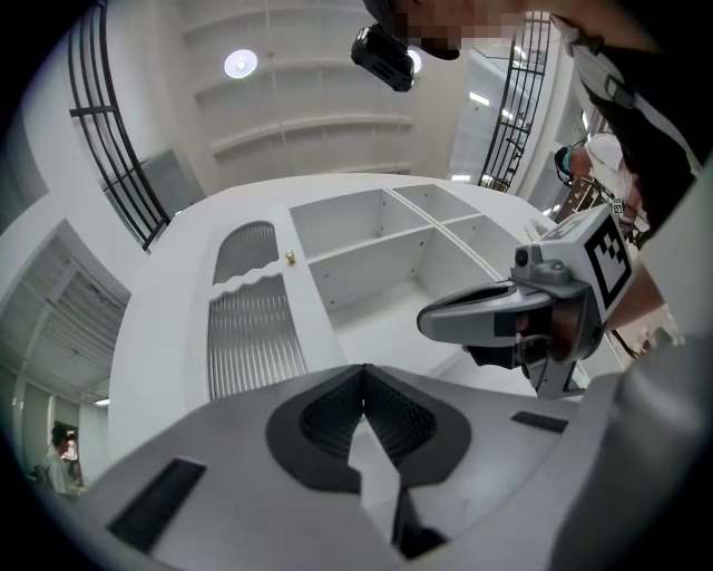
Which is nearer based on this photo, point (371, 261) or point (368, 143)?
point (371, 261)

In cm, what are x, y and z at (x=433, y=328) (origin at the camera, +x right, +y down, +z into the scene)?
(6.0, 3.7, 13.2)

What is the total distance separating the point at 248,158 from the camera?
2.78 m

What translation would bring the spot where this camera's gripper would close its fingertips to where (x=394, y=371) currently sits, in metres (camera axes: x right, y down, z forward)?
(0.013, 0.003, -0.011)

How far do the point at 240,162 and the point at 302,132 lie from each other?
5.022 ft

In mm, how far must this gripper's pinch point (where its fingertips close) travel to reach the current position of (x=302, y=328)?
190

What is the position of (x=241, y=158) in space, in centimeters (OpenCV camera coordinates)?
(-262.6, -273.5, 268.9)

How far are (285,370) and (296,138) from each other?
177.17 inches

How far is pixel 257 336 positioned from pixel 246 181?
4.51m

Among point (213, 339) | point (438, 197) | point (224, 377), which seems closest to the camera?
point (224, 377)

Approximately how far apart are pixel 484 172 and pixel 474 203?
3.45m

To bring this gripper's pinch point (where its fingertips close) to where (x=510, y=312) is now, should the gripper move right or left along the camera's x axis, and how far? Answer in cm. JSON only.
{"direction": "right", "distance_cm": 9.6}

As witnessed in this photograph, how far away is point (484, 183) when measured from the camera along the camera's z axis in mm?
3327

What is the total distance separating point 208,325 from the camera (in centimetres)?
26.2

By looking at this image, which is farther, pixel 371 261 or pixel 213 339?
pixel 371 261

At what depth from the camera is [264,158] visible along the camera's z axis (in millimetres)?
2937

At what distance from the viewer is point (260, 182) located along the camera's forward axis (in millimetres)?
1523

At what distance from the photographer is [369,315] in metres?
0.56

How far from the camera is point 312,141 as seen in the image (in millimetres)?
3076

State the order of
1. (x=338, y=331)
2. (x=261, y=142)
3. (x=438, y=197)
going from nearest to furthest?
1. (x=338, y=331)
2. (x=438, y=197)
3. (x=261, y=142)

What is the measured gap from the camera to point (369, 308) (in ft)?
1.89

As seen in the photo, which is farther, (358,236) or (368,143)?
(368,143)

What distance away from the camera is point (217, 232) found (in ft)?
1.49

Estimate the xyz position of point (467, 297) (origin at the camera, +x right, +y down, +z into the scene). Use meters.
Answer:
(0.101, 0.013, 0.145)

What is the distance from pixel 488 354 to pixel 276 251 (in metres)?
0.45

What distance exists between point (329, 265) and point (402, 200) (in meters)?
0.40

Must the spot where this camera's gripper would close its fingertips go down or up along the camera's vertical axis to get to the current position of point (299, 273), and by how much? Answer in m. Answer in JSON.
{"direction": "up", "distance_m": 0.075}
